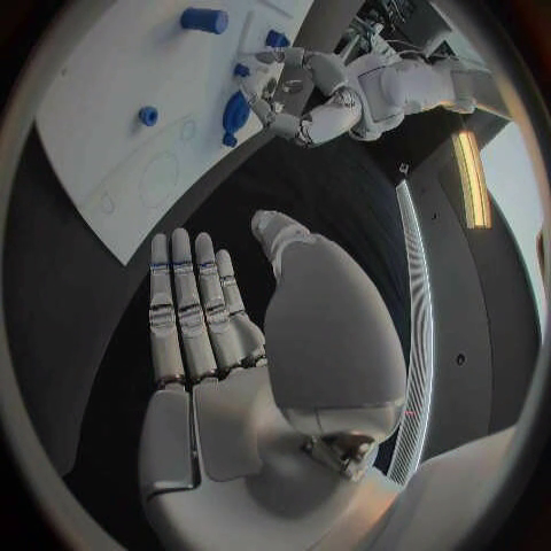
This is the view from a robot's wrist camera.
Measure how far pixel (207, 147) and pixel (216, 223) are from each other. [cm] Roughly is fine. approximately 13 cm
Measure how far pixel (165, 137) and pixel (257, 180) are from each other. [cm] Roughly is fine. approximately 29 cm
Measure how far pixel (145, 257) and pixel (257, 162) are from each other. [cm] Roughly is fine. approximately 35 cm
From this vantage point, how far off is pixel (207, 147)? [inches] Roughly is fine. approximately 8 in
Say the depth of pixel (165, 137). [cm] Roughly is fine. approximately 12 cm
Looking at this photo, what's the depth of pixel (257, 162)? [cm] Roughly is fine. approximately 40 cm
